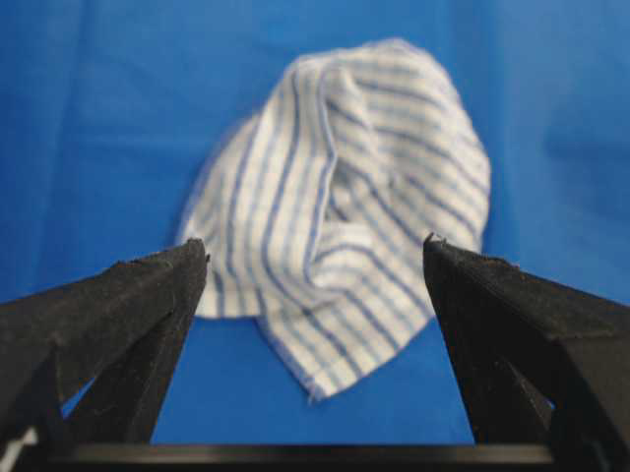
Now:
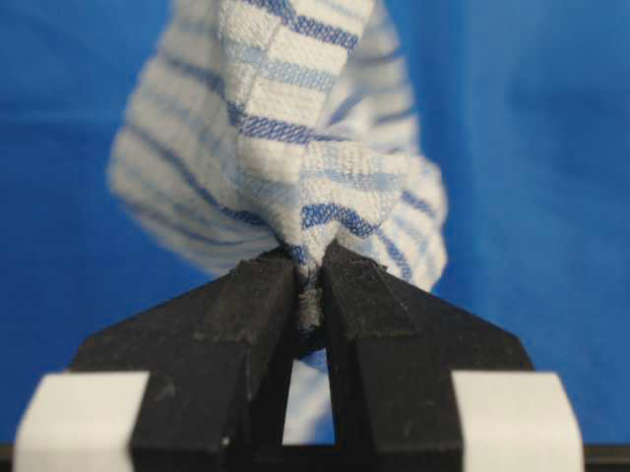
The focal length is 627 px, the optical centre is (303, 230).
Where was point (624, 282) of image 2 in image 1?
out of view
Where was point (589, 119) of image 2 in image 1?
[621, 158]
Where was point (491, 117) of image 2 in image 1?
[529, 152]
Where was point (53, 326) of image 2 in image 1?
hidden
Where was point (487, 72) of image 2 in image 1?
[525, 112]
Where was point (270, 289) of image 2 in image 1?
on the gripper
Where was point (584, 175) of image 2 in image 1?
[617, 209]
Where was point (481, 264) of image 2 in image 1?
hidden
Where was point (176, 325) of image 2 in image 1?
on the gripper
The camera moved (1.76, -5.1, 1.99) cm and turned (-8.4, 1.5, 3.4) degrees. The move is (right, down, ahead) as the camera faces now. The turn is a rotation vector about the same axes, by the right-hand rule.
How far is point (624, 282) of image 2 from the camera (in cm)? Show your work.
In image 1: out of view, so can't triangulate
Depth ≈ 36.8 cm
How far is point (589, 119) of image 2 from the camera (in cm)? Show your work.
In image 1: (621, 158)
Lens distortion: small
With the camera's turn undone = (621, 158) rotated by (8.4, -1.5, -3.4) degrees = (602, 45)
Parallax in y = 45 − 119 = -74 px
Pixels from centre = 45 − 230 = -185 px
Depth = (focal length × move down − pixels from centre × move ahead) / parallax = (627 × (-5.1) − (-185) × 1.99) / (-74) = (-3197.7 − (-368.15)) / (-74) = -2829.55 / (-74) = 38.2 cm
